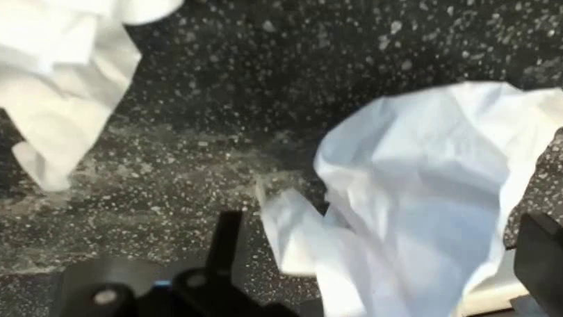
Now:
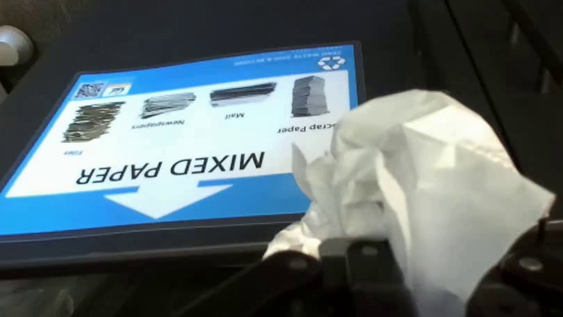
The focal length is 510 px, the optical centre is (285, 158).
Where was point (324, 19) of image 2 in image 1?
out of view
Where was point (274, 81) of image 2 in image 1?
out of view
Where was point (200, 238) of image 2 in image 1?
out of view
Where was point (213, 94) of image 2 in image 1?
out of view
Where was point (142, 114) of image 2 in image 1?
out of view
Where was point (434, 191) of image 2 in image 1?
moved
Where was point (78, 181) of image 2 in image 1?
out of view
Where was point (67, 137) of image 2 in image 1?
out of view
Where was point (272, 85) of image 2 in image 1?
out of view
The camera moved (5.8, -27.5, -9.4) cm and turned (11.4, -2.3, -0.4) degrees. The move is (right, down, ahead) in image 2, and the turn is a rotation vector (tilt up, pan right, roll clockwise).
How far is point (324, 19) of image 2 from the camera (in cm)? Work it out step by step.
Match in image 1: out of view, so can't triangulate
Depth ≈ 52.3 cm
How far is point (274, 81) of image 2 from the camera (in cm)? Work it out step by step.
Match in image 1: out of view, so can't triangulate
Depth ≈ 44.4 cm
